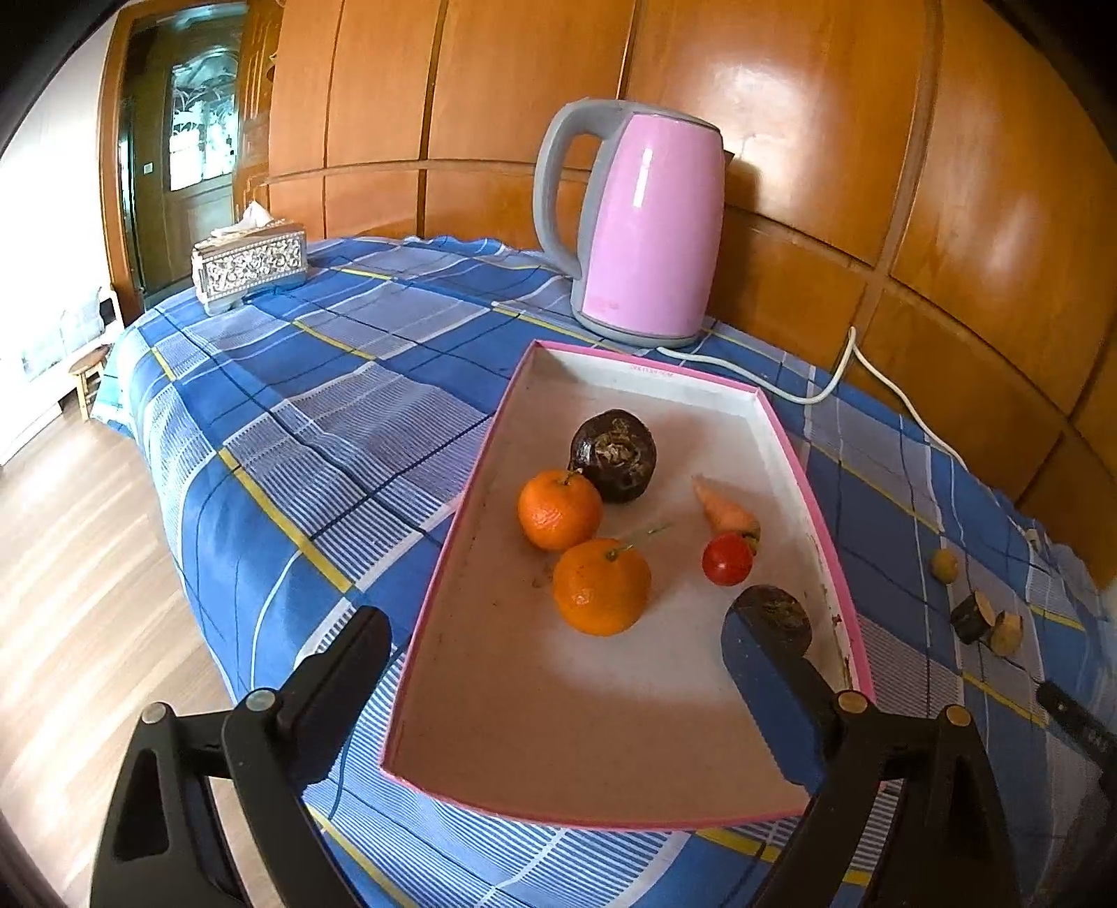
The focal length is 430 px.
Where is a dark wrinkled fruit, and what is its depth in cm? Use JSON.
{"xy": [611, 449], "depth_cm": 21.7}
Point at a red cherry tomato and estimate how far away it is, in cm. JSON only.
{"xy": [727, 559], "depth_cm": 19.1}
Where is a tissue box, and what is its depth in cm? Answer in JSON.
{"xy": [238, 262], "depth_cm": 39.5}
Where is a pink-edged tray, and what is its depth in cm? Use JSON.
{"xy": [521, 716], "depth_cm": 14.7}
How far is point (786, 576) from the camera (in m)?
0.211
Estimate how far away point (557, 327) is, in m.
0.412
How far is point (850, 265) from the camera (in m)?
0.387
